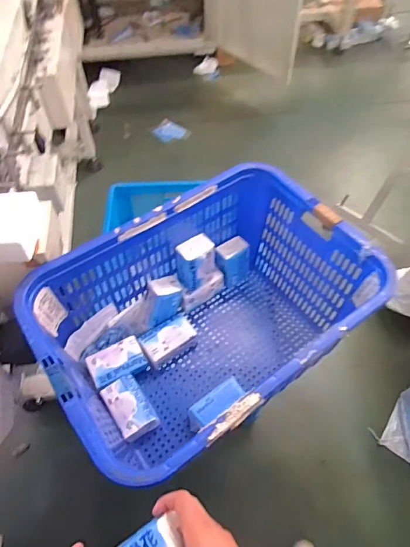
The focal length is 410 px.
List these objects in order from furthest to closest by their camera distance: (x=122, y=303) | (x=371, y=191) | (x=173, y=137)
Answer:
(x=173, y=137)
(x=371, y=191)
(x=122, y=303)

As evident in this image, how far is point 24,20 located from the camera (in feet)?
4.75

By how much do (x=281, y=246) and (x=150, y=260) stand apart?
0.38m

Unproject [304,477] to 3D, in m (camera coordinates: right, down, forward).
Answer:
(0.332, 0.681, 1.359)

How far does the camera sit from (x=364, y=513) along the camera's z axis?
1.29m

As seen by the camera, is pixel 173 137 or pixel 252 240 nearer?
pixel 252 240

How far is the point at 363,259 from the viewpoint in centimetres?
90.9

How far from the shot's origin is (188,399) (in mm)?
1057

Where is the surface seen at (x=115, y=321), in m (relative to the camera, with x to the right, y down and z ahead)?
(-0.241, 0.129, 1.098)

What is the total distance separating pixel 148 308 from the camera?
1108 millimetres

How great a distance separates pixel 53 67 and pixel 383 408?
5.803 feet

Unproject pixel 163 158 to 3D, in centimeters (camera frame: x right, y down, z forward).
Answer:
(-27.2, -74.7, 263.5)

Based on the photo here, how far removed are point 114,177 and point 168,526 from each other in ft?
7.52

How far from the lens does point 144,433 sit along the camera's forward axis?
100.9 cm

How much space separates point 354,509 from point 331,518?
76 mm

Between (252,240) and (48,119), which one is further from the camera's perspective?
(48,119)

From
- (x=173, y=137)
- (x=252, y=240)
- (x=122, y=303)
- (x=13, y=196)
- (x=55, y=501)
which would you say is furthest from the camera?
(x=173, y=137)

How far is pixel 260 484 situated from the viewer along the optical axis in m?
1.35

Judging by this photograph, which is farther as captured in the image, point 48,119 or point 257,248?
point 48,119

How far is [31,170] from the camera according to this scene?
4.154 ft

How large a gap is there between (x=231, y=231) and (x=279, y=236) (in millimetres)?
141

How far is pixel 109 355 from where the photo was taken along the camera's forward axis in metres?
1.05

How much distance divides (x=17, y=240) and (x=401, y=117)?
2.50m
